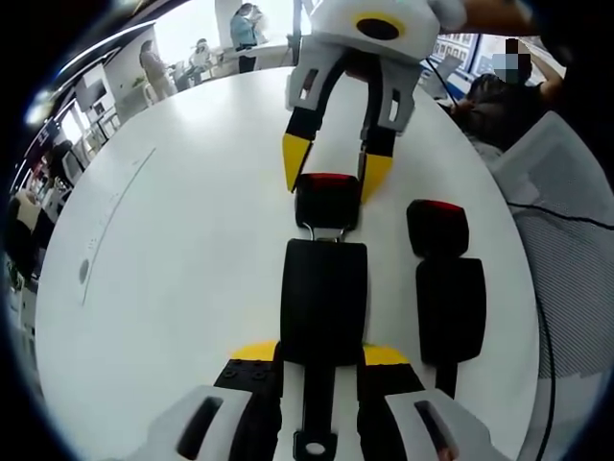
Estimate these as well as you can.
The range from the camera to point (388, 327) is 0.13 m.
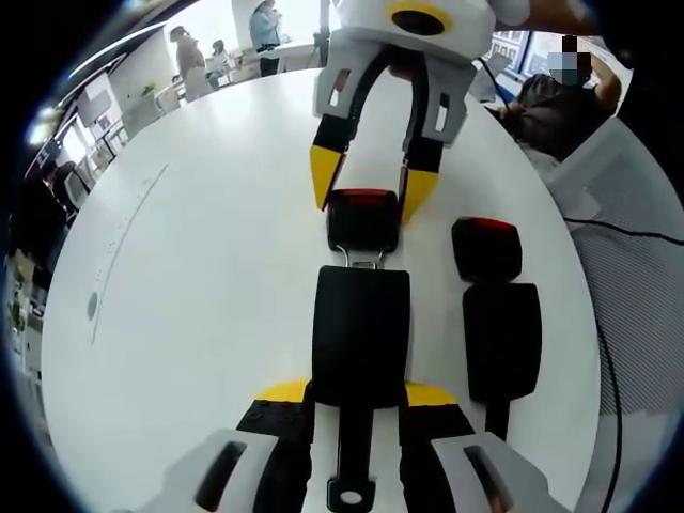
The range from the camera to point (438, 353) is 0.13 m.
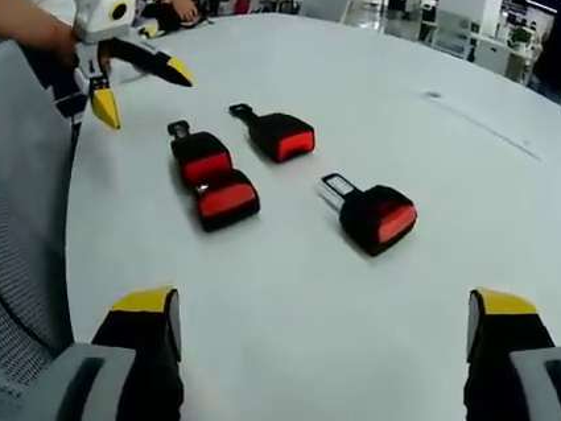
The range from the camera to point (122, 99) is 0.46 m.
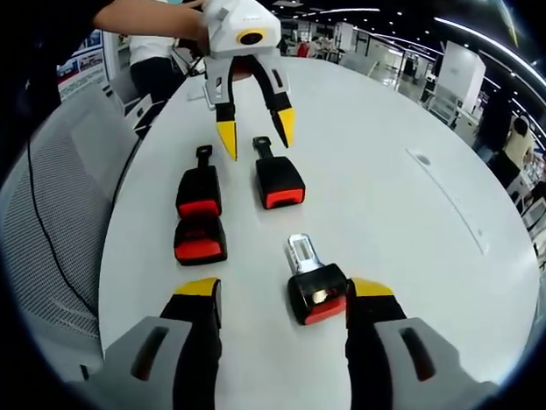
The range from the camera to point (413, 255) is 0.19 m.
